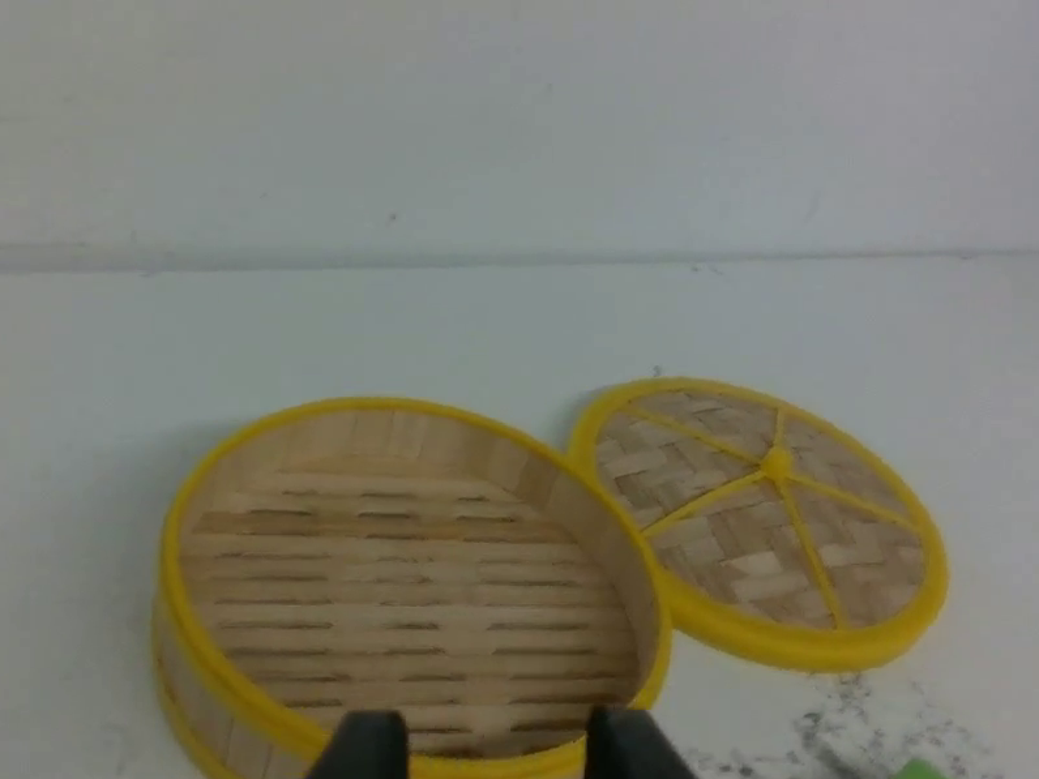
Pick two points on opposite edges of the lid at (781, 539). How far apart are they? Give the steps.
Physical size ≈ 21.7 cm
Opposite edges: (573, 435), (933, 615)
Size in pixels = √((933 - 573)² + (615 - 435)²) = 402 px
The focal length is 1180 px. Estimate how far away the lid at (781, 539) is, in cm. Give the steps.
Distance from the camera = focal length × physical size / size in pixels = 1180 × 21.7 / 402 = 63.7 cm
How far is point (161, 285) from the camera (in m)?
0.720
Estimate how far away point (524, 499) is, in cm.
60.6
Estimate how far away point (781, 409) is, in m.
0.733
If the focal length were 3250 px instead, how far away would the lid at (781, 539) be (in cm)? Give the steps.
Distance from the camera = focal length × physical size / size in pixels = 3250 × 21.7 / 402 = 175.4 cm
